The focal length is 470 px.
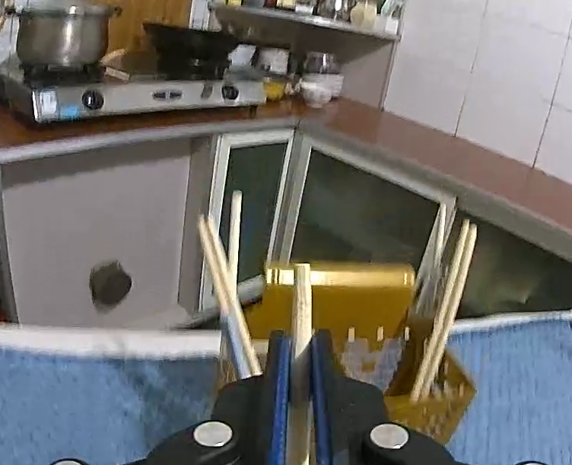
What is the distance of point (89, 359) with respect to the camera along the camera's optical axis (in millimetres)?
394

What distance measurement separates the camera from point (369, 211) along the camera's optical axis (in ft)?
4.458

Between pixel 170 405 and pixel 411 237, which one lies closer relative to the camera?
pixel 170 405

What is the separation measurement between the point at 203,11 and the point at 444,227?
1.207 meters

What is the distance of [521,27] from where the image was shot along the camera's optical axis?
4.588 feet

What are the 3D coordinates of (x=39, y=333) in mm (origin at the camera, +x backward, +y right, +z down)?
(-412, -243, 100)

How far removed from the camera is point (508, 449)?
0.379 metres

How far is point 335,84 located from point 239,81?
2.092ft

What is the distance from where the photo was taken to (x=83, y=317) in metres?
1.197

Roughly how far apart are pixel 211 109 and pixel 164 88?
0.605ft

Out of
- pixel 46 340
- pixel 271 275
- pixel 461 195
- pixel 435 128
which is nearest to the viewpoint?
pixel 271 275

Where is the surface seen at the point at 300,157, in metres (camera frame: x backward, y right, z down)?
(-1.453, 0.046, -0.234)

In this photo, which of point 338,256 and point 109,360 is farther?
point 338,256

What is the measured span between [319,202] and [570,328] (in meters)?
0.977

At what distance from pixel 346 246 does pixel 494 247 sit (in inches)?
18.97

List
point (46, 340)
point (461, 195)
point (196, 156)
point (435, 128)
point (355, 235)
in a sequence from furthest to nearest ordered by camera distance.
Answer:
point (435, 128) → point (355, 235) → point (196, 156) → point (461, 195) → point (46, 340)

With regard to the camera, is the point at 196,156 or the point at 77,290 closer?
the point at 77,290

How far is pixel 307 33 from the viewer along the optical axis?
1913mm

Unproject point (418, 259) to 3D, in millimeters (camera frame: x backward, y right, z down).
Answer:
(-1267, 367, 76)

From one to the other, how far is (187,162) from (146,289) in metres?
0.397

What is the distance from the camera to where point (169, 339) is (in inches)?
17.52

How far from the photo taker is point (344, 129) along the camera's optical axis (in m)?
1.390

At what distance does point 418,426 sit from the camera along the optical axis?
0.869ft
